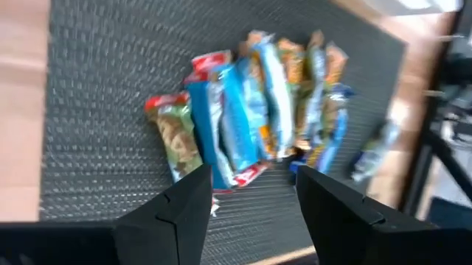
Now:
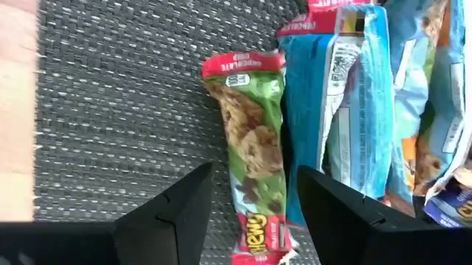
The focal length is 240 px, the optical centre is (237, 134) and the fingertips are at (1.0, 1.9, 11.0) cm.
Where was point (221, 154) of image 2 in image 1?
[162, 153]
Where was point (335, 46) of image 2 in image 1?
[210, 87]
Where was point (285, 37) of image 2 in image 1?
[187, 83]
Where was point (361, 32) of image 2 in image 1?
[220, 80]
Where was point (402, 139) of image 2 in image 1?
[259, 128]
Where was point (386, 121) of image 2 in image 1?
[247, 120]
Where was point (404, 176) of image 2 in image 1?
[263, 147]
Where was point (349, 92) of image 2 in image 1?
[223, 108]
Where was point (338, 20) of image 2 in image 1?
[209, 76]
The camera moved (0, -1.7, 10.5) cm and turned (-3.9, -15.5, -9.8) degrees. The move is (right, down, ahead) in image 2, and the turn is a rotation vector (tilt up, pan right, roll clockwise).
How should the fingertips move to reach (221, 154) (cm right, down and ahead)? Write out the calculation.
In image 1: (162, 153)
Lens distortion: small
With the camera's turn undone = (162, 153) rotated by (3.9, 15.5, 9.8) degrees = (228, 129)
Disparity in y = 129 − 154 = -25 px
Pixels from centre = 129 − 134 = -5 px
Depth = (focal length × move down − pixels from centre × move ahead) / disparity = (240 × (-1.7) − (-5) × 10.5) / (-25) = (-408 − (-52.5)) / (-25) = -355.5 / (-25) = 14.2 cm
Right of the camera = (x − centre x) × depth / focal length = (221 − 237) × 14.2 / 240 = -0.9 cm
Down from the camera = (y − centre y) × depth / focal length = (154 − 134) × 14.2 / 240 = 1.2 cm
From the fingertips = (right, down, depth) − fingertips = (-0.9, 1.2, 14.2) − (1.0, 1.9, 11.0) = (-1.9, -0.7, 3.2) cm
Between the fingers? no
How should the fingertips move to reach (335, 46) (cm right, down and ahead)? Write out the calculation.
In image 1: (210, 87)
Lens distortion: small
With the camera's turn undone = (210, 87) rotated by (3.9, 15.5, 9.8) degrees = (285, 71)
Disparity in x = 285 − 335 = -50 px
Pixels from centre = 285 − 237 = 48 px
Depth = (focal length × move right − pixels from centre × move ahead) / disparity = (240 × 0 − 48 × 10.5) / (-50) = (0 − 504) / (-50) = -504 / (-50) = 10.1 cm
Right of the camera = (x − centre x) × depth / focal length = (335 − 237) × 10.1 / 240 = 4.1 cm
Down from the camera = (y − centre y) × depth / focal length = (46 − 134) × 10.1 / 240 = -3.7 cm
From the fingertips = (right, down, depth) − fingertips = (4.1, -3.7, 10.1) − (1.0, 1.9, 11.0) = (3.1, -5.6, -0.9) cm
Between the fingers? no
